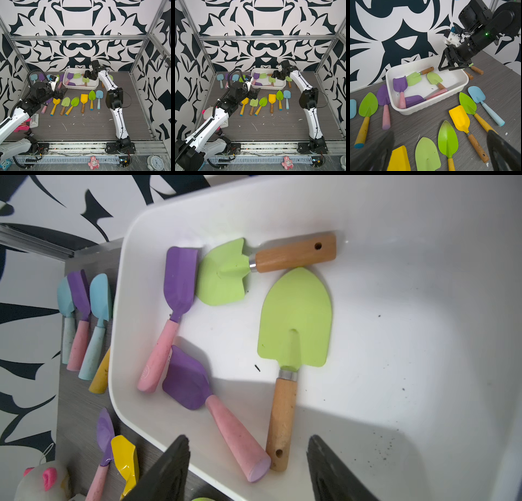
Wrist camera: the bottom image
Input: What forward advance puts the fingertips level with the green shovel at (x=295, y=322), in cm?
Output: 11.9
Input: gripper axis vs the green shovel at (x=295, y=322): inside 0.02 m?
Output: no
